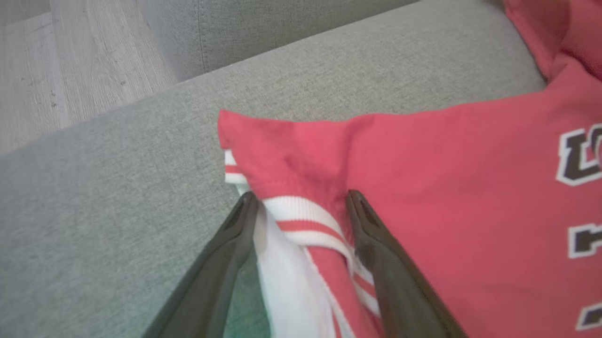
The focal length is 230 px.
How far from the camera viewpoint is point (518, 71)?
0.157 metres

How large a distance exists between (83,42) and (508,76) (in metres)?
0.851

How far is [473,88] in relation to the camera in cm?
14.6

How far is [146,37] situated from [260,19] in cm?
51.3

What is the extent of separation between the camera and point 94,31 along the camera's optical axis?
563 mm

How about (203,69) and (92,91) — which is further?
(92,91)

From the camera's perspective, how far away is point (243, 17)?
0.240 m

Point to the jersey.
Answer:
[447, 188]

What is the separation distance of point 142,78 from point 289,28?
1.516 ft

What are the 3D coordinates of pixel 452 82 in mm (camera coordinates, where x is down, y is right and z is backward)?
(-62, 97, -144)

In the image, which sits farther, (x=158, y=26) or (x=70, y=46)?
(x=70, y=46)

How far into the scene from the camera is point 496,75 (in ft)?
0.502

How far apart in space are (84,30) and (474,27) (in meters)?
0.843

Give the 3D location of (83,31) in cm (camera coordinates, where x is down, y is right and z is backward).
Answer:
(-38.7, -56.4, -56.0)

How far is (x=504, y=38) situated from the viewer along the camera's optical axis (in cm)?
17.0

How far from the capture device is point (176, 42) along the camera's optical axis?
27.0 centimetres

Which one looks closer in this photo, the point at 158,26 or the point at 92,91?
the point at 158,26

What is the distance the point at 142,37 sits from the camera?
570 millimetres
